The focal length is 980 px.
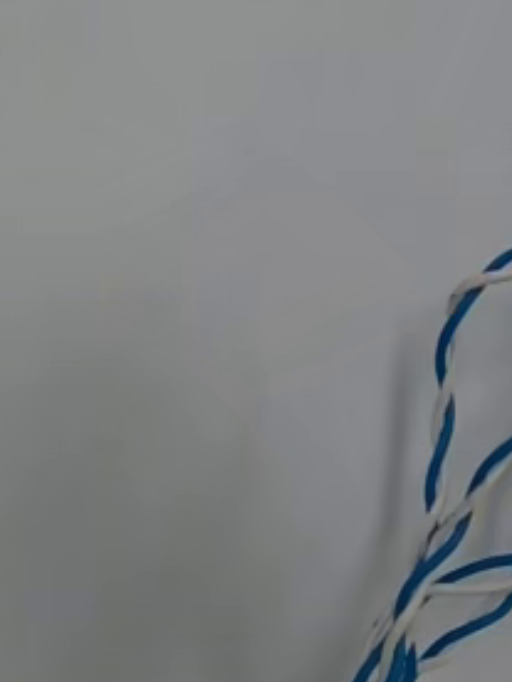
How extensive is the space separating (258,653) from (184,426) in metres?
0.029

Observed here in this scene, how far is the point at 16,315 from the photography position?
117 millimetres

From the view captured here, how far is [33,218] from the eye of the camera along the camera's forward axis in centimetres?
11.5

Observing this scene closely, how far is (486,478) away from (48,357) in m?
0.053

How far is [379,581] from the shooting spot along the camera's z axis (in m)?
0.115

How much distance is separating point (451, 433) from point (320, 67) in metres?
0.043

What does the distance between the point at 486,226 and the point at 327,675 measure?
0.187 ft

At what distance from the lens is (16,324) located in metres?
0.117

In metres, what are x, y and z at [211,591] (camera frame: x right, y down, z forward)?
(-0.005, 0.030, 0.117)

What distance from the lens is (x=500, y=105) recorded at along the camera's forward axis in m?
0.108

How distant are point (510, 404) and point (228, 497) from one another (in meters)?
0.035

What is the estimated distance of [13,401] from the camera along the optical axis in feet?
0.386

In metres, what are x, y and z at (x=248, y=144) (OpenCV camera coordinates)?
(-0.001, -0.022, 0.112)

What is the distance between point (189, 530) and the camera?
11.7 cm

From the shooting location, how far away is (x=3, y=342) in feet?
0.384

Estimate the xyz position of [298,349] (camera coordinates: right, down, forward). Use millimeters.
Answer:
(5, 1, 113)

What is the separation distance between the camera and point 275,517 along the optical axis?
11.5 cm

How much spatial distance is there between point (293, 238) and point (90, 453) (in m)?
0.035
